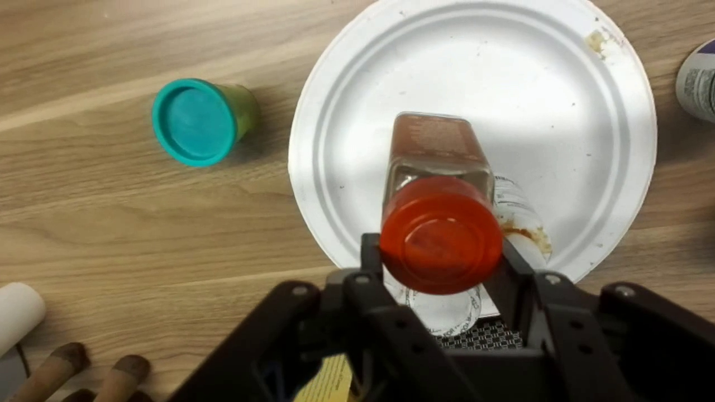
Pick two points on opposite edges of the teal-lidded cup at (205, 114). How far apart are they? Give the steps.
Real size: about 4.9 cm
Opposite edges: (198, 165), (211, 83)
Apparent size = sqrt((211 - 198)^2 + (165 - 83)^2) = 83 px
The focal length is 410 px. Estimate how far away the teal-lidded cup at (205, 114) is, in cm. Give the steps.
Depth = focal length * real size / apparent size = 410 * 4.9 / 83 = 24.2 cm
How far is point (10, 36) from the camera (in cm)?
29.7
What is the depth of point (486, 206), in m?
0.141
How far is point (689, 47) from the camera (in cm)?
22.9
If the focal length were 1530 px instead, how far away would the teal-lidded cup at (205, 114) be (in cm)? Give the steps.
Depth = focal length * real size / apparent size = 1530 * 4.9 / 83 = 90.3 cm
